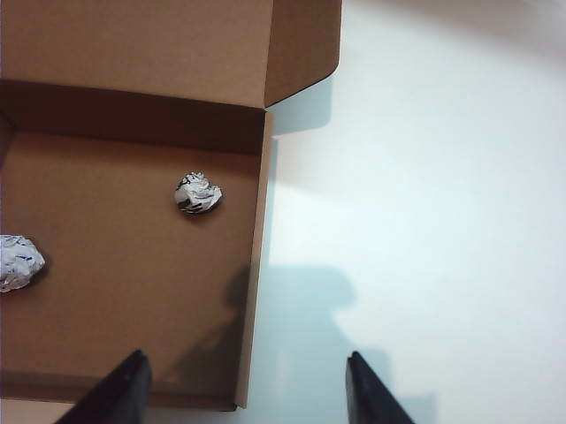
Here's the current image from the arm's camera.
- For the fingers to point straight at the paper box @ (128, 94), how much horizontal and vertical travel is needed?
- 10.3 centimeters left; 0.6 centimeters up
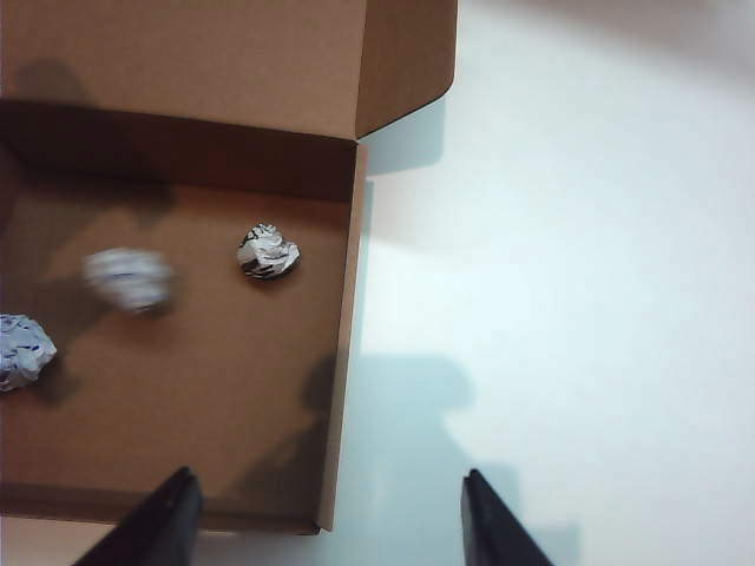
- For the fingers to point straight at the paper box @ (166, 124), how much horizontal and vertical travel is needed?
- 10.8 centimeters left; 0.5 centimeters up
